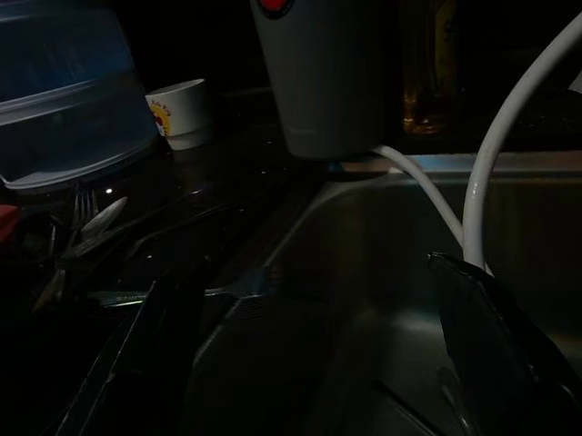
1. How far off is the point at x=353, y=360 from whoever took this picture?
37.7 cm
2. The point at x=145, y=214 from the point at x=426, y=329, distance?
31.5 cm
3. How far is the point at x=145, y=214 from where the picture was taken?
32.3 cm
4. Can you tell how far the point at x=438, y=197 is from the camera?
33.0 cm
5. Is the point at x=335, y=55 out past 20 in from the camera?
No
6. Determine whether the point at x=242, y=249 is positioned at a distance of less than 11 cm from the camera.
No
